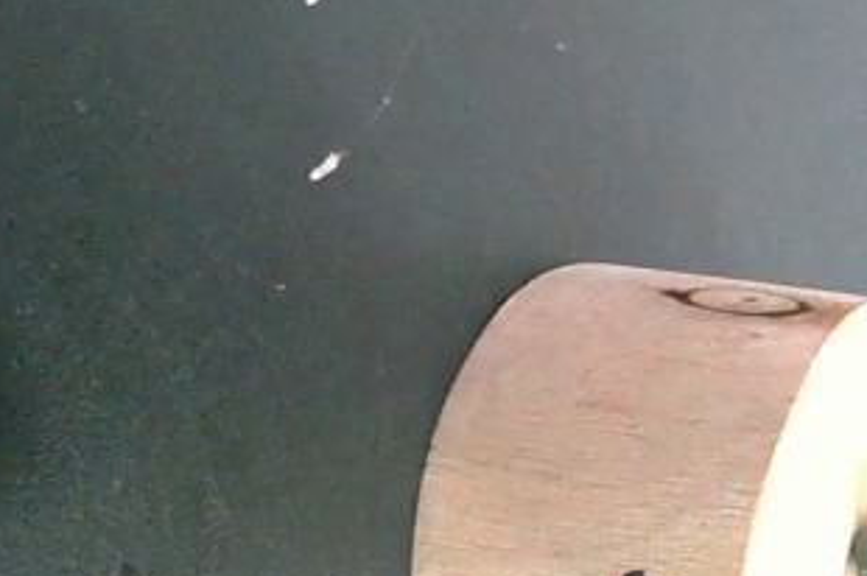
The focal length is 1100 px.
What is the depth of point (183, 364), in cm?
12.5
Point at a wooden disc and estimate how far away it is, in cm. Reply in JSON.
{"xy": [700, 432], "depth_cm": 14.0}
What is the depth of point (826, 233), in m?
0.277
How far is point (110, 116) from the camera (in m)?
0.114
